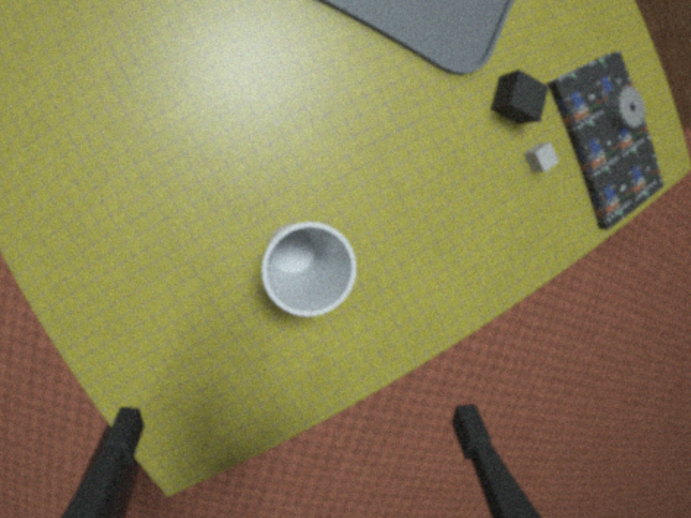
What's the camera's distance to the surface at [186, 155]?
~39 cm.
distance from the cup located at [308, 268] to the cube located at [520, 97]?
~26 cm.
Work out how far the block located at [540, 157] is from the camera's viewpoint.
~44 cm.
Straight-line distance, the gear located at [625, 107] to the book located at [602, 145]?
~5 cm.
What's the depth to the cube located at [520, 97]?
~41 cm.
How far is the cup located at [308, 268] from where the picture was taken?
~42 cm.
